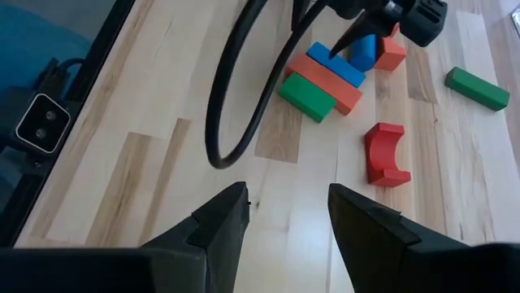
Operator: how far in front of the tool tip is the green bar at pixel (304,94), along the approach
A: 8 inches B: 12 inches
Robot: A
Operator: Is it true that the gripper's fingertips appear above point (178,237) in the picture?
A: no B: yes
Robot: B
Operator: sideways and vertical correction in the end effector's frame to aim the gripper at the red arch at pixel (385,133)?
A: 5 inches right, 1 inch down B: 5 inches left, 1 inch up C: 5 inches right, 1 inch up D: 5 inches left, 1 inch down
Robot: A
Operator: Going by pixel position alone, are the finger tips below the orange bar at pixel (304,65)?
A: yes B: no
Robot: A
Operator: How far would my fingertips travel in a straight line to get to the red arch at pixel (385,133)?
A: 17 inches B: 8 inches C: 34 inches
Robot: B
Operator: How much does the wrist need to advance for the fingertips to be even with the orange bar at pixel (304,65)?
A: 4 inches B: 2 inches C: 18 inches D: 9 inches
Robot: D
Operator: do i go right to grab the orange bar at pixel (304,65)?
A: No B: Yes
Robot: B
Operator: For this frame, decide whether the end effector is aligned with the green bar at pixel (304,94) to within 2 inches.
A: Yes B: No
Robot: A
